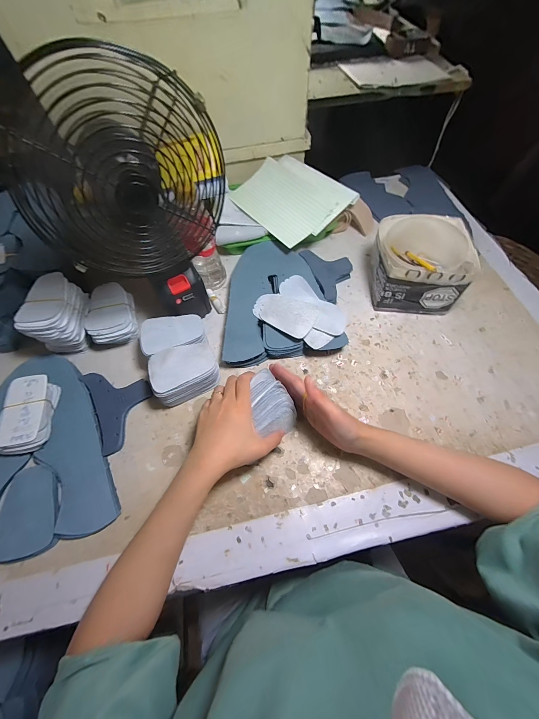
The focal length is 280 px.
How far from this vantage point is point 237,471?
0.388 meters

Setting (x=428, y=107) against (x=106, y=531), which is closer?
(x=106, y=531)

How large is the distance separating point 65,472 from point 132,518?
118mm

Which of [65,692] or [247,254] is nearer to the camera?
[65,692]

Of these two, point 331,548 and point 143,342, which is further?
point 143,342

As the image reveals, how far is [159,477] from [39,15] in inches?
25.91

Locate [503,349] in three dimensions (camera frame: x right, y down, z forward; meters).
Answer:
(0.383, -0.016, 0.454)

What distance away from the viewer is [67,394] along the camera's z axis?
17.11 inches

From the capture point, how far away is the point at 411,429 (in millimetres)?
407

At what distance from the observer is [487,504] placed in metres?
0.315

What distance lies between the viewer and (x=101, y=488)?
0.378m

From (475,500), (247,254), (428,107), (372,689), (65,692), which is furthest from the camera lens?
(428,107)

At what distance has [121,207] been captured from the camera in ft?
0.941

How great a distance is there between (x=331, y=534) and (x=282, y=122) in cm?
71.5

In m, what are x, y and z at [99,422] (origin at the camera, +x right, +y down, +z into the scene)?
(-0.254, 0.095, 0.417)

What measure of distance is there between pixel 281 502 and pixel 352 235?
541 mm

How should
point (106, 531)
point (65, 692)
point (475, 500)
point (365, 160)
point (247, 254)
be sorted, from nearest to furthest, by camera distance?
1. point (65, 692)
2. point (475, 500)
3. point (106, 531)
4. point (247, 254)
5. point (365, 160)

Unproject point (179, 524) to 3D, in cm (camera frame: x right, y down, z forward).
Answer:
(-9.6, 17.5, 29.6)

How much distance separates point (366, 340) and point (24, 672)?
701mm

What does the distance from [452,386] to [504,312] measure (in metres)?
0.190

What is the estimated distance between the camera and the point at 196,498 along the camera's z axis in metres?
0.306

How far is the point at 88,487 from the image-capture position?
0.380 metres

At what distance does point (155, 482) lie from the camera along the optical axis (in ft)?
1.251
